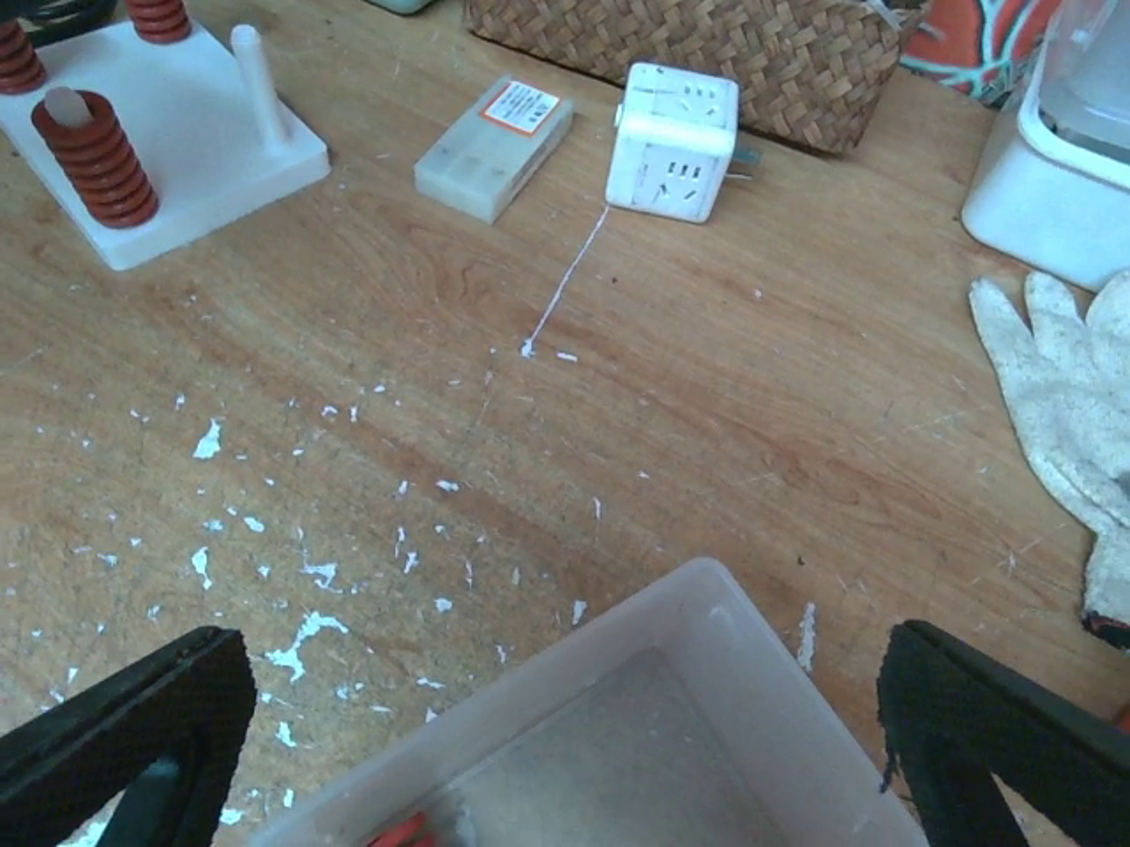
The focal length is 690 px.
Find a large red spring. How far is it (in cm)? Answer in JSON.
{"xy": [99, 154], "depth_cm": 28.4}
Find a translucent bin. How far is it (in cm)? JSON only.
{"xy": [742, 618], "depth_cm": 19.8}
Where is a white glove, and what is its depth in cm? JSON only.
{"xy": [1060, 406], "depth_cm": 33.0}
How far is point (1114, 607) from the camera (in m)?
0.279
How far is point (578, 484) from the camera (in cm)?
29.0
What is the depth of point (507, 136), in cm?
37.0
